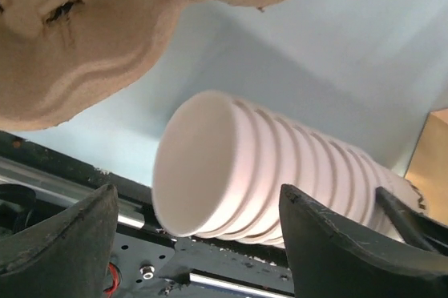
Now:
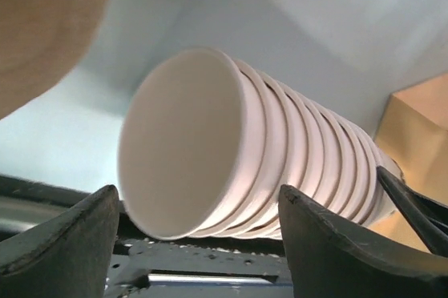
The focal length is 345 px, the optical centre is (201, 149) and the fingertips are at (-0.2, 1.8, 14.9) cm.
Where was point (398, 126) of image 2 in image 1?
[433, 143]
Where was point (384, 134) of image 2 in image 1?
[419, 152]
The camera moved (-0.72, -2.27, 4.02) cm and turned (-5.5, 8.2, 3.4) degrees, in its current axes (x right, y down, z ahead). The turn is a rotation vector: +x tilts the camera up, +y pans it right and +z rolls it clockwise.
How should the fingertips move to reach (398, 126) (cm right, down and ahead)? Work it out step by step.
Match in image 1: (433, 143)
Lens distortion: small
With the camera's turn undone = (433, 143) rotated by (5.5, -8.2, -3.4) degrees = (367, 100)
Shift in x = 367 − 398 = -31 px
Pixels from centre = 367 − 201 = 166 px
Depth = (focal length × move right − pixels from centre × move ahead) / shift = (345 × (-0.72) − 166 × 4.02) / (-31) = (-248.4 − 667.32) / (-31) = -915.72 / (-31) = 29.5 cm
Right of the camera ≈ 17.0 cm
Down from the camera ≈ -2.0 cm
Offset = (right, down, depth) − fingertips = (17.0, -2.0, 29.5) − (-0.2, 1.8, 14.9) = (17.2, -3.8, 14.6) cm
Between the fingers? no
